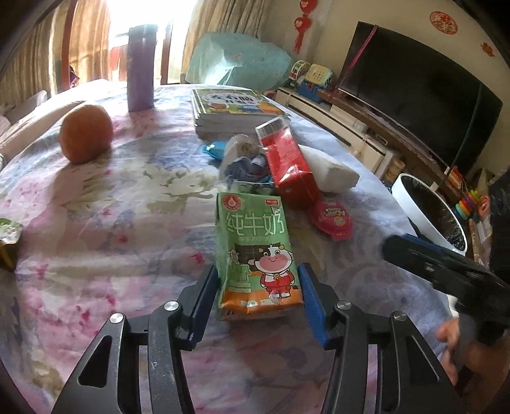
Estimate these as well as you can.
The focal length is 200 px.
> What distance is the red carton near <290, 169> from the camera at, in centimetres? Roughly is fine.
Roughly 17 cm from the viewpoint.
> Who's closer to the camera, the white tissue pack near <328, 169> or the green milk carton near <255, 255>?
That would be the green milk carton.
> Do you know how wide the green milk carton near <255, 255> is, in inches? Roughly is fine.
Somewhere near 2 in.
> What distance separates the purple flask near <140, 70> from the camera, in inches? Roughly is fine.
Around 10 in.
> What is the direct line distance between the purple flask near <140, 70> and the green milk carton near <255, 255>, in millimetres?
I get 412 mm.
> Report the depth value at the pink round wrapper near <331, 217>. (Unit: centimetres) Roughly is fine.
18 cm from the camera.
